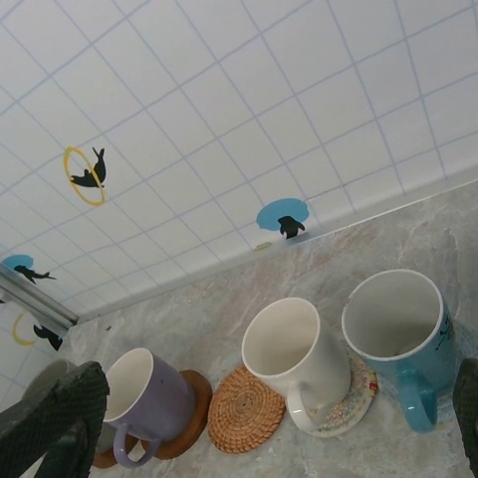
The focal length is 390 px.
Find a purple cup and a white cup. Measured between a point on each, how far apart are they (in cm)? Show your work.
Purple cup: at (150, 400), depth ≈ 42.2 cm
White cup: at (292, 351), depth ≈ 40.5 cm
Difference in the image plane ≈ 16.4 cm
Depth difference = 42.2 - 40.5 = 1.7 cm
Total distance = √(difference in the image plane² + depth difference²) = √(16.4² + 1.7²) = 16.5 cm
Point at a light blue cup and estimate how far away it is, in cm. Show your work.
Location: (395, 318)
Edge pixels: (366, 280), (447, 388)
Span in the image = √((447 - 366)² + (388 - 280)²) = 135 px
Physical span ≈ 11.6 cm
Distance = focal length · physical span / span in the image = 390 · 11.6 / 135 = 33.5 cm
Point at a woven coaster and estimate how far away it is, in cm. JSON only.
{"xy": [245, 410], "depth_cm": 44.5}
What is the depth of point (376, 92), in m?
0.484
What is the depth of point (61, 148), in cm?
57.7
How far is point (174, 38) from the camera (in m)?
0.458
